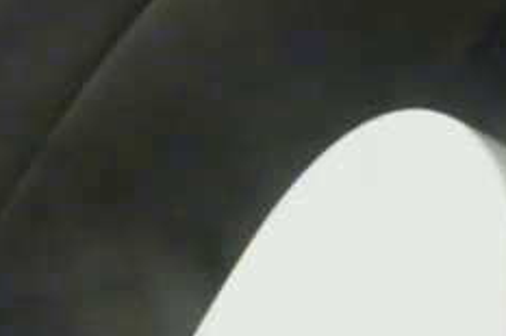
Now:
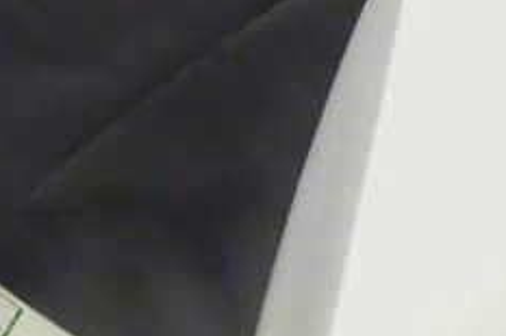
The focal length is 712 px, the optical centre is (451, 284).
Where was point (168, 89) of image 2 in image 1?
[23, 193]
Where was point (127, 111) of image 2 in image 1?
out of view
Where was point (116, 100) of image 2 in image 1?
out of view
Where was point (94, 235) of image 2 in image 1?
out of view
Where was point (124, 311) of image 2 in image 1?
out of view
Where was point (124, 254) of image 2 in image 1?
out of view
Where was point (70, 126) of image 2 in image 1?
out of view
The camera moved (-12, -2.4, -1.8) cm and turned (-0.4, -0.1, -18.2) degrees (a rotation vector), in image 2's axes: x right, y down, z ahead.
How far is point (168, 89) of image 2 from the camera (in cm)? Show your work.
In image 1: (23, 193)
Lens distortion: too large to triangulate
Depth ~ 77.8 cm
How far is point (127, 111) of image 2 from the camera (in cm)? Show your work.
In image 1: out of view, so can't triangulate
Depth ~ 78.4 cm
